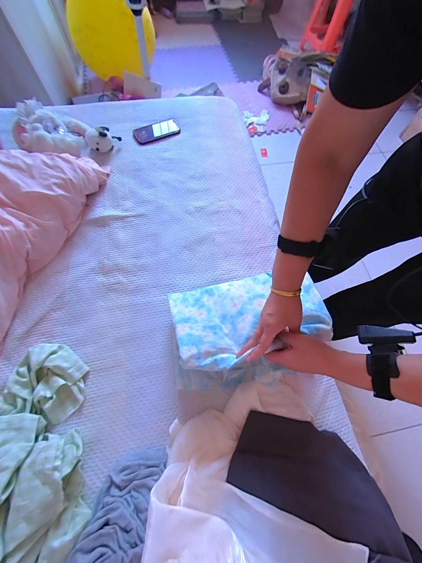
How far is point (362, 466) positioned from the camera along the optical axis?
0.490m

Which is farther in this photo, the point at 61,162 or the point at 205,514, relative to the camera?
the point at 61,162

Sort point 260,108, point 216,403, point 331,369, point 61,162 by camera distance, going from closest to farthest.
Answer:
point 331,369
point 216,403
point 61,162
point 260,108

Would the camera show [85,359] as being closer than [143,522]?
No

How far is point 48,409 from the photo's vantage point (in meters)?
0.516

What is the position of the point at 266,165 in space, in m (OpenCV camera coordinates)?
(0.380, -0.795, 1.529)

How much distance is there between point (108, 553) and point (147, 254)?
2.022ft

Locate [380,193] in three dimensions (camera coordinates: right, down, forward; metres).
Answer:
(0.371, -0.192, 0.488)

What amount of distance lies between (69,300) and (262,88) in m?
2.128

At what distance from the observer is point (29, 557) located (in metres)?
0.408

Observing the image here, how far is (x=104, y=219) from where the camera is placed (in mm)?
725

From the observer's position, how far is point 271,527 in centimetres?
40.7

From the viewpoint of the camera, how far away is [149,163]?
831 millimetres

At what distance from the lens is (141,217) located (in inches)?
28.68

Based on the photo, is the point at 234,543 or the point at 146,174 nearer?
the point at 234,543

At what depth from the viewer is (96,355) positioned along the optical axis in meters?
0.576

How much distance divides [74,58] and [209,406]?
2.540m

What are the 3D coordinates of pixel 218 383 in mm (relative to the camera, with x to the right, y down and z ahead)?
(19, 241, 546)

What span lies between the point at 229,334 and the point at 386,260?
518mm

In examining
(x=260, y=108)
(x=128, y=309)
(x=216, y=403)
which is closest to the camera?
(x=216, y=403)

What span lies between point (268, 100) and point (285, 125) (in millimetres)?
271

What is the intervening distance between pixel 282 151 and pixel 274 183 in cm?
30.7

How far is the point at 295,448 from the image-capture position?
1.552 ft
